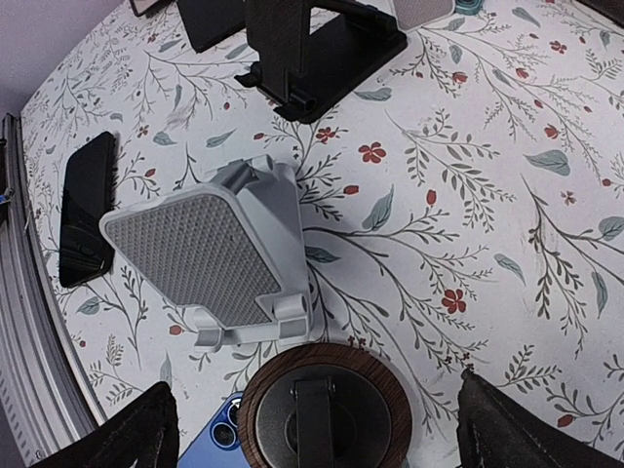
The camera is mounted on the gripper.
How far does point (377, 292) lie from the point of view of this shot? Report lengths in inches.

Roughly 7.1 in from the viewpoint.

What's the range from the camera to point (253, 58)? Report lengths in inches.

Depth: 10.5 in.

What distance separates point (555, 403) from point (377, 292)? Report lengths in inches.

4.9 in or so.

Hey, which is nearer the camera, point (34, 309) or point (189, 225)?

I'd say point (189, 225).

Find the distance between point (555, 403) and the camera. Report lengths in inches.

Close to 5.3 in.

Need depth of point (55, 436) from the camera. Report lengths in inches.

That's 7.8 in.

